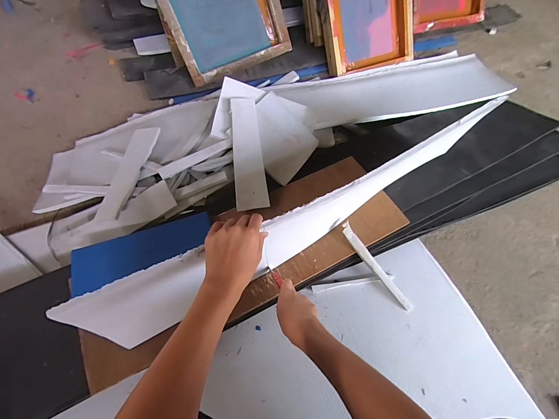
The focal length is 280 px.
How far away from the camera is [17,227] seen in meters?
0.705

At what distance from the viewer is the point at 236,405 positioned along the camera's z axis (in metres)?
0.541

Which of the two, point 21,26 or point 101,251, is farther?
point 21,26

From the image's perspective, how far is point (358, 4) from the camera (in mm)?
949

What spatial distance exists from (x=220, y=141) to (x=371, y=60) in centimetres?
68.8

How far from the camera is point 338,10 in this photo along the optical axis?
917 mm

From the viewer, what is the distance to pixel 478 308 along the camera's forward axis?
0.651 m

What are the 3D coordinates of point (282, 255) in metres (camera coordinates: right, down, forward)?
(0.006, 0.097, 0.586)

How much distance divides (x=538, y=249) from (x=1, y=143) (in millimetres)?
1555

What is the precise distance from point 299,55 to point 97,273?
0.959 m

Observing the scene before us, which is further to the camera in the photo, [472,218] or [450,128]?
[472,218]

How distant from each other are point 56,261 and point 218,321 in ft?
1.800

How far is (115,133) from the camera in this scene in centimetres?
83.2

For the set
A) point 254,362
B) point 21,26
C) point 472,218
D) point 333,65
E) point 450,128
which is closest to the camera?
point 450,128

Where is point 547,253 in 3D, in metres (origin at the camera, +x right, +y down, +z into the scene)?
(0.702, 0.114, 0.728)

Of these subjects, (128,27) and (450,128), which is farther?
(128,27)

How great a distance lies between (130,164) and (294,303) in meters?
0.527

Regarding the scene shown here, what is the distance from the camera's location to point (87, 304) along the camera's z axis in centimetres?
35.9

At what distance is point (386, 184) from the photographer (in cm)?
66.9

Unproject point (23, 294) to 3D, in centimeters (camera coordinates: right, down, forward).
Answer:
(-50.0, 16.6, 54.1)

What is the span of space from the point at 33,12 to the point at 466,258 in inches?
71.35

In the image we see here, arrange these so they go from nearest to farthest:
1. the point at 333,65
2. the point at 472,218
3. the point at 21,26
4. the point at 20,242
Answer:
the point at 20,242
the point at 472,218
the point at 333,65
the point at 21,26

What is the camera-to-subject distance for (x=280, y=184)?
685 millimetres
